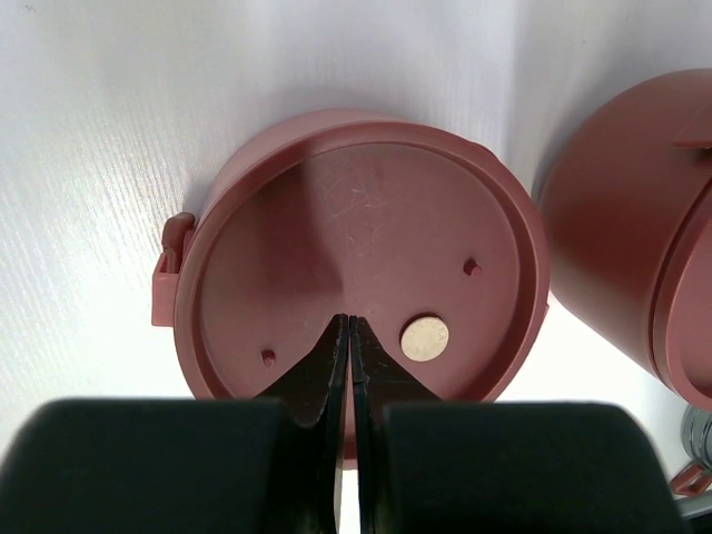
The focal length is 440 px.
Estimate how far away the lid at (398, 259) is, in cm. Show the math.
Physical size ≈ 13.5 cm
Edges: (186, 258), (547, 261)
Size in pixels = √((547 − 186)² + (261 − 258)²) = 361 px
Depth = focal length × physical size ÷ size in pixels = 440 × 13.5 ÷ 361 = 16.5 cm
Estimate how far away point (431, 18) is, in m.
0.190
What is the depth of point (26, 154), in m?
0.175
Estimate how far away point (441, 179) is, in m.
0.154
